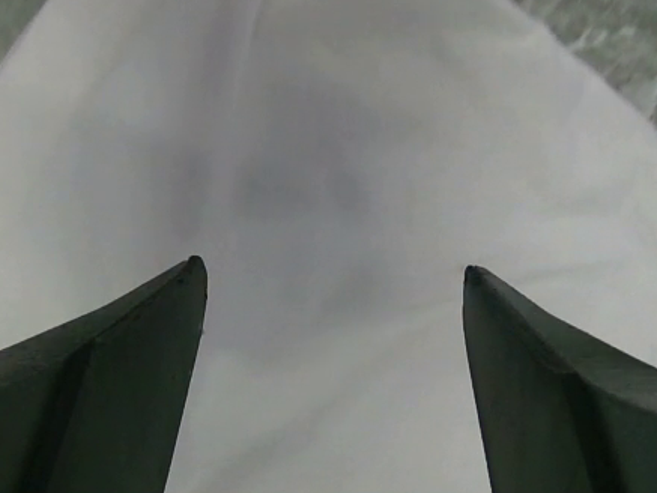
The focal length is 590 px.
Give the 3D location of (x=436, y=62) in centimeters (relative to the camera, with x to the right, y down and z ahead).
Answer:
(4.3, -7.2, 22.5)

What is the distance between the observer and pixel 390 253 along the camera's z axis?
0.256m

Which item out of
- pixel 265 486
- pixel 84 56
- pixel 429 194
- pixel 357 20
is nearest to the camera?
pixel 84 56

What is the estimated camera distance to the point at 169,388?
126mm

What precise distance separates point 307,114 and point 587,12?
0.128 metres

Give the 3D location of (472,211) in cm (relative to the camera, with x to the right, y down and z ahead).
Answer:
(6.5, -1.6, 26.0)

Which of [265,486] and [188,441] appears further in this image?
[265,486]

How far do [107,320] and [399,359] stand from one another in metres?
0.197

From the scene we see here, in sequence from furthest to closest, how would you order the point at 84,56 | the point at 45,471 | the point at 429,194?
the point at 429,194 > the point at 84,56 > the point at 45,471

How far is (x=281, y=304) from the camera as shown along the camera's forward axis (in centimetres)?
25.1

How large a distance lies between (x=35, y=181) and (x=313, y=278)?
11.1 cm

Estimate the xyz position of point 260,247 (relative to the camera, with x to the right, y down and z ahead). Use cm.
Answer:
(-2.7, 0.0, 23.7)

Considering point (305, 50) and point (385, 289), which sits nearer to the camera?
point (305, 50)

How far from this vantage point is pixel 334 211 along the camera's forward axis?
0.240 meters

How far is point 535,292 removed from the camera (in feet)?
0.961

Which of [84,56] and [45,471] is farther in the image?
[84,56]

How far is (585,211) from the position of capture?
0.281 metres

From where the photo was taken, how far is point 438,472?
1.075ft

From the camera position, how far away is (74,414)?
8.6cm

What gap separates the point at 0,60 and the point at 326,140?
111mm

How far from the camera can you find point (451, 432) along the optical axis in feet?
1.040

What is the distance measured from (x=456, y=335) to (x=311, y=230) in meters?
0.098

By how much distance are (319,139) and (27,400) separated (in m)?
0.165
